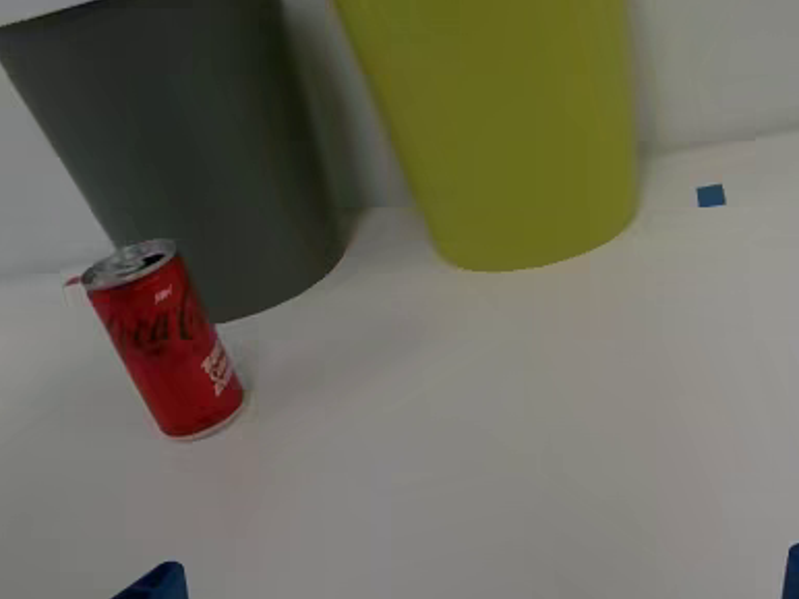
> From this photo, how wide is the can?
5.0 cm
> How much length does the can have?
11.1 cm
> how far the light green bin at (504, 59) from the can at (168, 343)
24.8 cm
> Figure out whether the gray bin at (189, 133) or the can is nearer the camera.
the can
